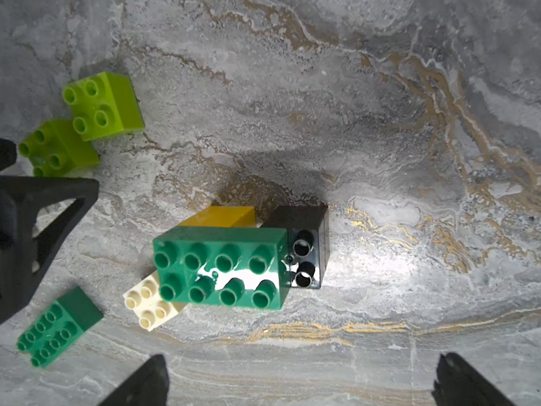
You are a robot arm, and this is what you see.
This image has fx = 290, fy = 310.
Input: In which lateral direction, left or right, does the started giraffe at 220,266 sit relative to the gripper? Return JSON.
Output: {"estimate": "left"}
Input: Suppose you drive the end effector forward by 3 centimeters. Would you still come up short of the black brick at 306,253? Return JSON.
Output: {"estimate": true}
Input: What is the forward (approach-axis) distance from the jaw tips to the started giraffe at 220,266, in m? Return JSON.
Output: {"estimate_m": 0.045}
